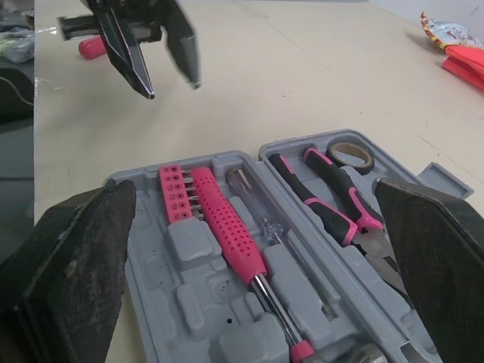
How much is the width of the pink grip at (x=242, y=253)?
It's about 2.0 cm across.

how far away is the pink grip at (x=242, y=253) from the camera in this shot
It's about 21.3 cm away.

